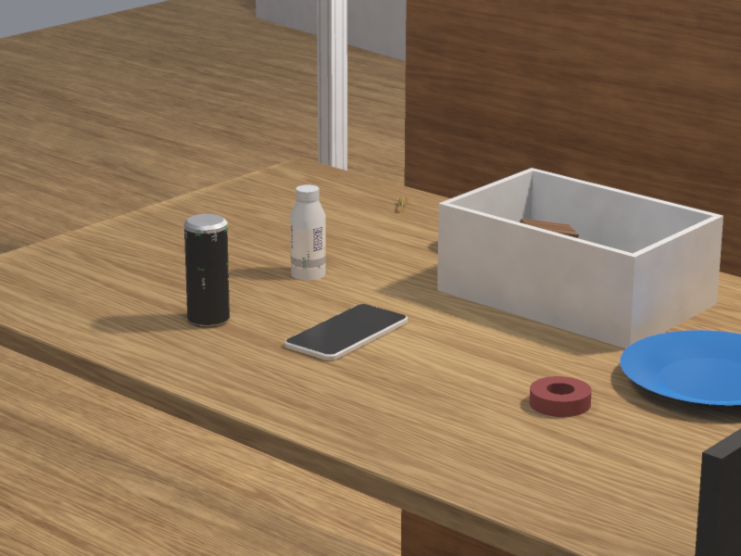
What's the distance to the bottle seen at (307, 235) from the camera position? ~2.50 m
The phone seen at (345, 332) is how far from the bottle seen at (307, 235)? ~0.21 m
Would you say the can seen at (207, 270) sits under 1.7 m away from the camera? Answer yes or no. no
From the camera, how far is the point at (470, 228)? ~2.42 m
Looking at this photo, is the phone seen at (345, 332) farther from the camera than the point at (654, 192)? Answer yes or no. no
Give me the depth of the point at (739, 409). ~2.15 m
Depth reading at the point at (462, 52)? ~3.11 m
